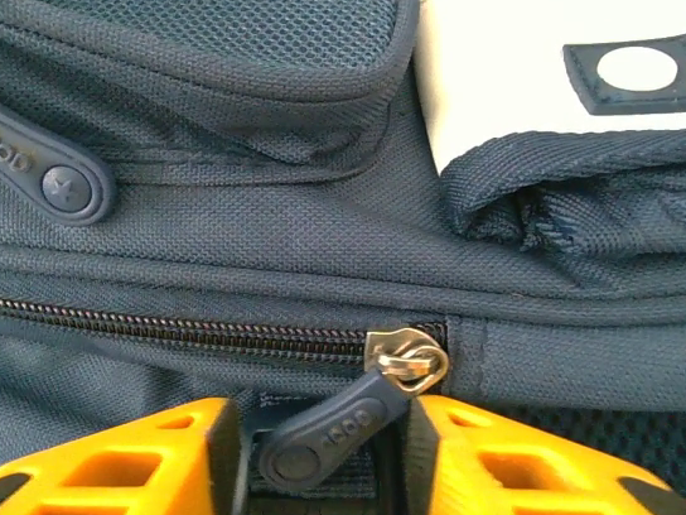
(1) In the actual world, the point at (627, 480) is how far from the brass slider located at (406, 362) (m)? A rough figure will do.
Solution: 0.04m.
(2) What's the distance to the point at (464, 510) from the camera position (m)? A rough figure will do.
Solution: 0.06m.
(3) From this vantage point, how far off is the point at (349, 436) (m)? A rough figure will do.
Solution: 0.09m.
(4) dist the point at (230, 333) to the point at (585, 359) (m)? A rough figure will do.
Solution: 0.07m.
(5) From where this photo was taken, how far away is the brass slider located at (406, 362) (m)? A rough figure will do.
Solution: 0.09m.
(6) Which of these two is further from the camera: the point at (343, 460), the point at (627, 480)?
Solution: The point at (343, 460).
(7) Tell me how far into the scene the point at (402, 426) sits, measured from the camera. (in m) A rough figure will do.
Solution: 0.09m.
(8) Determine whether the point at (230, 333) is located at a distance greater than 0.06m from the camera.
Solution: Yep.
